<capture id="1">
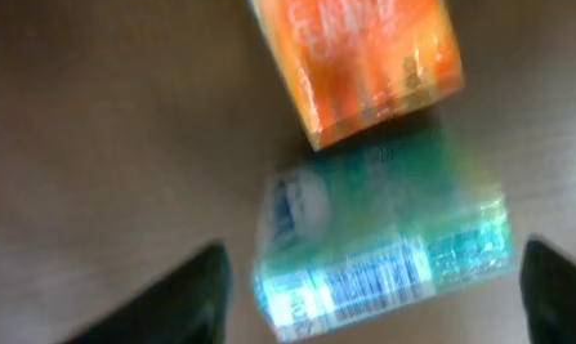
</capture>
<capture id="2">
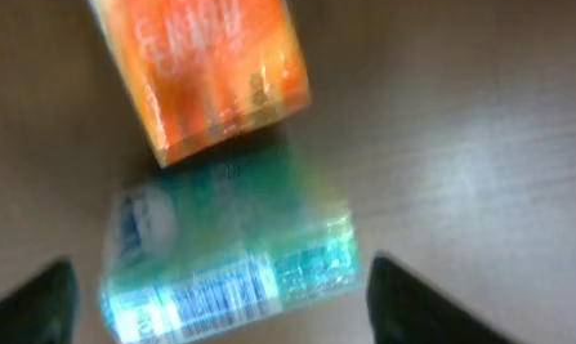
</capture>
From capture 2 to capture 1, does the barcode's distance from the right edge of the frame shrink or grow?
shrink

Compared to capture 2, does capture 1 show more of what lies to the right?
no

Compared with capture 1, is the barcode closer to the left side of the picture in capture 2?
yes

